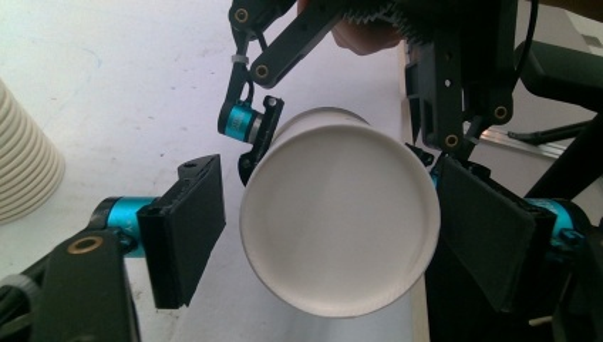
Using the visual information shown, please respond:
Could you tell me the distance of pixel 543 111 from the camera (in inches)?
48.62

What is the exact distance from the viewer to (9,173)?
18.4cm

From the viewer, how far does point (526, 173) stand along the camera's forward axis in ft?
3.527

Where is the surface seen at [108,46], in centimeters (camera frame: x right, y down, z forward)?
(-20.2, -13.0, 32.1)

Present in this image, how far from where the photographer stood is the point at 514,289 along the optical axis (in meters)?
0.068

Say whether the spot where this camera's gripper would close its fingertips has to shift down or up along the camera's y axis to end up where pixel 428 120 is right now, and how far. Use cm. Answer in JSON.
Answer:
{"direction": "up", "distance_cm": 3.0}

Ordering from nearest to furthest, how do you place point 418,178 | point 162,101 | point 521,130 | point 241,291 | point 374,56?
point 418,178
point 241,291
point 162,101
point 374,56
point 521,130

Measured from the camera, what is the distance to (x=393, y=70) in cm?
35.2

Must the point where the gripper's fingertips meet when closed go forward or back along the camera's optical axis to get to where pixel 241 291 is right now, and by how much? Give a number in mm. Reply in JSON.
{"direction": "forward", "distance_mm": 78}

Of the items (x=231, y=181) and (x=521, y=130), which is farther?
(x=521, y=130)

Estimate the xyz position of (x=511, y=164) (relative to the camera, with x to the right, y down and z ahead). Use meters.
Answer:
(0.748, -0.022, 1.093)

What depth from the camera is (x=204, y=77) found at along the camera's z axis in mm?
308

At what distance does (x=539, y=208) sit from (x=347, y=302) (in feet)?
0.156

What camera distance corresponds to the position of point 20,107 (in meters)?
0.191

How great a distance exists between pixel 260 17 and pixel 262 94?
0.185m

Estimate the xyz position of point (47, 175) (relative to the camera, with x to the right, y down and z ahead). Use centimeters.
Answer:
(-17.5, 0.4, 21.0)

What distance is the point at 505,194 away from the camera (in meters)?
0.074

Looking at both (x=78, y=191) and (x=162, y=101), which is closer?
(x=78, y=191)

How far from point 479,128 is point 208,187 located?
11.4 cm

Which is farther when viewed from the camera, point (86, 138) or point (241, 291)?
point (86, 138)

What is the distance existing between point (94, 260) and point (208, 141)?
20.7cm

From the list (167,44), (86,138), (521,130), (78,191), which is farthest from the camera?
(521,130)

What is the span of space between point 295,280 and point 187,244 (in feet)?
0.104

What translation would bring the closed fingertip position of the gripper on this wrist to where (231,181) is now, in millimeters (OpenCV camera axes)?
(-64, 1, 125)

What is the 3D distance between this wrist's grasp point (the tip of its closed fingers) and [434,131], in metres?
0.055

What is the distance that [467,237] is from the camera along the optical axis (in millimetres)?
86

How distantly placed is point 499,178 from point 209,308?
1141mm
